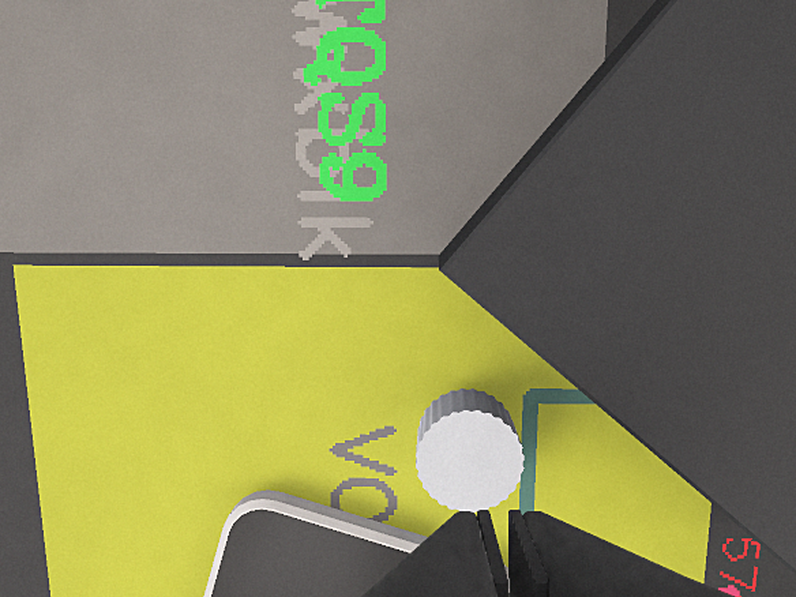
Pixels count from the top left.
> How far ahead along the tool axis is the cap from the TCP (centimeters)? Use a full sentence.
Along the gripper's pointing direction, the cap lies ahead of the fingertips by 2.7 cm.
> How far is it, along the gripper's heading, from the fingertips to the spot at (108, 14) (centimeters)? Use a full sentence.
The forward offset of the spot at (108, 14) from the gripper's fingertips along the gripper's axis is 3.1 cm.
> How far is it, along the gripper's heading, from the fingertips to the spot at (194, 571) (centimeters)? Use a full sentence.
Along the gripper's pointing direction, the spot at (194, 571) lies ahead of the fingertips by 5.0 cm.
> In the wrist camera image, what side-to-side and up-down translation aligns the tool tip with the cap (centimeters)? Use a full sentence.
Aiming the tool tip at the cap without moving forward requires 0.4 cm left and 1.3 cm up.
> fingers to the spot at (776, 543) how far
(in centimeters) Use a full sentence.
From the end effector fingertips to the spot at (776, 543) it is 5.3 cm.
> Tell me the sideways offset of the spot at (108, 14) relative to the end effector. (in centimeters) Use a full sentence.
Measured left/right from the fingertips, the spot at (108, 14) sits 8.5 cm left.
